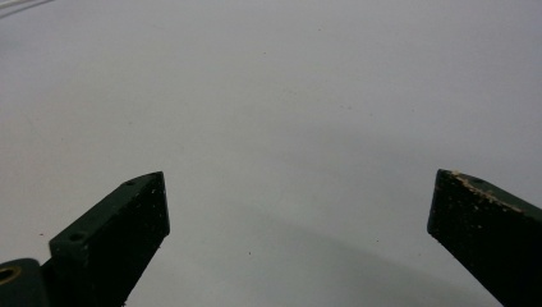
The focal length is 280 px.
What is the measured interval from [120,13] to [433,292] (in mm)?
396

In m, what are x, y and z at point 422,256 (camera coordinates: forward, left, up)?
(0.126, -0.069, -0.047)

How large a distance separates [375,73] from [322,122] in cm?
6.4

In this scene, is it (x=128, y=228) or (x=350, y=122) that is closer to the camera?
(x=128, y=228)

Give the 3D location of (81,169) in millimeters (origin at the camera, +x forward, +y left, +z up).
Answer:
(183, 126, -11)

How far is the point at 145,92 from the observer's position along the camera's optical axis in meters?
0.227

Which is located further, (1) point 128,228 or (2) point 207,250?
(2) point 207,250

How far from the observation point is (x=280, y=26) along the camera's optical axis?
266 millimetres

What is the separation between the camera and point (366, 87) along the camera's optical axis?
0.655 feet

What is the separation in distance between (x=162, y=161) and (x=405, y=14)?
0.247m

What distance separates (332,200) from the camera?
0.148 metres

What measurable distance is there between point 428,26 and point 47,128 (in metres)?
0.323

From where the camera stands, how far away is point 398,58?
21.6 cm

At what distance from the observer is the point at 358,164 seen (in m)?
0.161

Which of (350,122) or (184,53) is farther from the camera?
(184,53)

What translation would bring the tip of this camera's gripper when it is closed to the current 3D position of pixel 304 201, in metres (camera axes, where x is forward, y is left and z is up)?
(0.038, -0.010, -0.019)

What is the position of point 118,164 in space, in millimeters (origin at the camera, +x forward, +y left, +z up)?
(182, 100, -7)

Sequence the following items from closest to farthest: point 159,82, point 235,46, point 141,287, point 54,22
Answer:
point 141,287 → point 159,82 → point 235,46 → point 54,22

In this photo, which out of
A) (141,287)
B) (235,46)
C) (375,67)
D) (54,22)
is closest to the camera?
(141,287)

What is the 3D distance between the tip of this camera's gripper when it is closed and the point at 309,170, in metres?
0.051

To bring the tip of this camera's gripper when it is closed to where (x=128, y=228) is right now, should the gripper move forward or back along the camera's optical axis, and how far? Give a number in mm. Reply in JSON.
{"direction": "back", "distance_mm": 45}

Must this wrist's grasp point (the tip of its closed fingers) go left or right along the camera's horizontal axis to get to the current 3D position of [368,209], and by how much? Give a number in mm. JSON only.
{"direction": "right", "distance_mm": 42}

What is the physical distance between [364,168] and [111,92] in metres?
0.210

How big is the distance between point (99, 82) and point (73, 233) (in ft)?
0.763

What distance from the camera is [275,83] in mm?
214

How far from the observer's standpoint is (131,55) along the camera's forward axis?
26.5 centimetres

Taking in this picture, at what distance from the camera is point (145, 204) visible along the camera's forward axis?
0.075m
